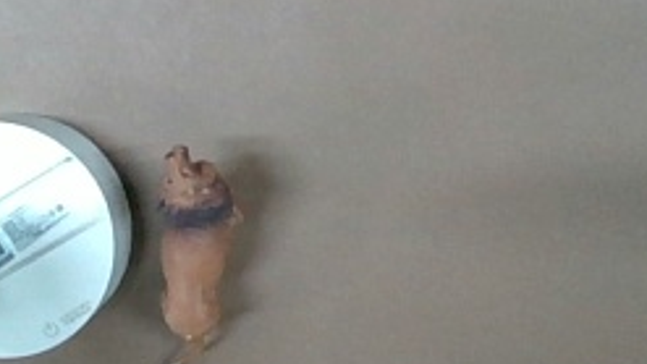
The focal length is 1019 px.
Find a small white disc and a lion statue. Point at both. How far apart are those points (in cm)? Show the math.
Small white disc: at (4, 237), depth ≈ 50.3 cm
Lion statue: at (198, 275), depth ≈ 46.6 cm
Gap in the image plane ≈ 10.0 cm
Depth gap = 50.3 − 46.6 = 3.7 cm
Straight-line distance = √(gap in the image plane² + depth gap²) = √(10.0² + 3.7²) = 10.7 cm
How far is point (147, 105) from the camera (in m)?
0.512
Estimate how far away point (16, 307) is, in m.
0.499
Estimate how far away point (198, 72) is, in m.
0.508
